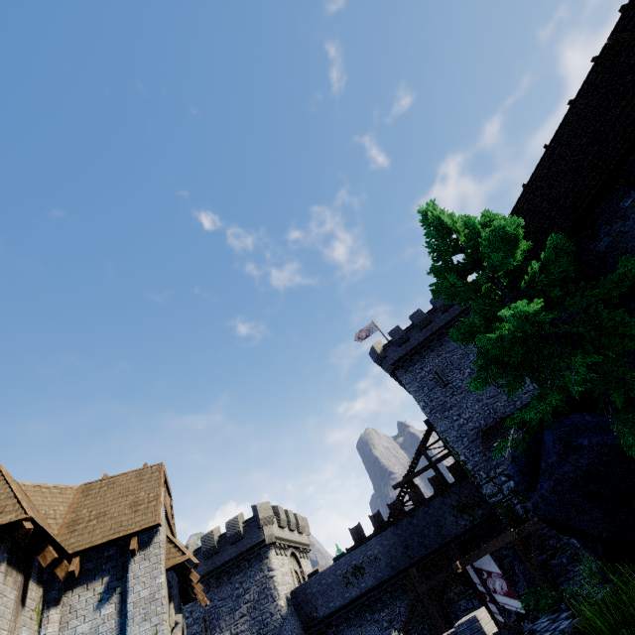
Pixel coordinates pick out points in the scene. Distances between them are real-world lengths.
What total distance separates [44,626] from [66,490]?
469cm

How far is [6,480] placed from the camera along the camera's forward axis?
9.16m

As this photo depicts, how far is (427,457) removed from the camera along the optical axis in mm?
28047

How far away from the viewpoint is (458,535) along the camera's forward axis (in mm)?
23141

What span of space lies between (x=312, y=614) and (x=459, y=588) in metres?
11.5

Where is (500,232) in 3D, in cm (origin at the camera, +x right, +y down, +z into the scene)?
(444, -206, 770)

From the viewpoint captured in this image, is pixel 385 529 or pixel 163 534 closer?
pixel 163 534

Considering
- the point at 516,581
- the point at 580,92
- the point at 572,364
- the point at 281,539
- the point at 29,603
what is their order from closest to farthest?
1. the point at 572,364
2. the point at 29,603
3. the point at 580,92
4. the point at 516,581
5. the point at 281,539

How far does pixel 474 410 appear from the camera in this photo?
81.0ft

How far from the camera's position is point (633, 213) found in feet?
25.9

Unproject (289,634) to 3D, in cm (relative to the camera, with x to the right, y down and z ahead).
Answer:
(-207, 2324, 2328)

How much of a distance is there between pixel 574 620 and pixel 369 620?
84.6 feet

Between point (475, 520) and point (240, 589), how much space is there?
64.4 ft

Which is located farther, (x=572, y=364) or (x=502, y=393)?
(x=502, y=393)

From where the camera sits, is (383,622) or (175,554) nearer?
(175,554)

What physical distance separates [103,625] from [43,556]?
8.87 ft

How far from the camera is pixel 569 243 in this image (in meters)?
7.55

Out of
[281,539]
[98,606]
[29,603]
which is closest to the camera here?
[29,603]

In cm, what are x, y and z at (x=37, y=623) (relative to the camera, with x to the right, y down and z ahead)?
(-746, 815, 845)

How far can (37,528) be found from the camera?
8.01m

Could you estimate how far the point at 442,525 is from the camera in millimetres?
23891

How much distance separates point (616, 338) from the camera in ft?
20.4

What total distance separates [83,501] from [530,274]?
16499 mm
